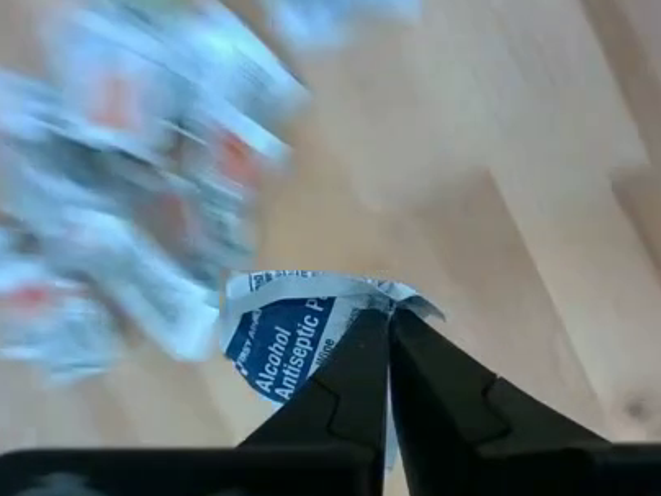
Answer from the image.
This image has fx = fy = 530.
lens-to-point at (578,228) distance (centimeters) = 16
distance camera to the point at (555,45) (centimeters) = 16
the point at (249,9) distance from lens (centimeters) = 18
the point at (182,156) vs the point at (79,388) farther = point at (79,388)
measured depth of the point at (74,23) (centimeters) = 19
line length the point at (74,23) to the point at (602,138) (centimeters) = 18
the point at (602,138) depth (centimeters) = 16
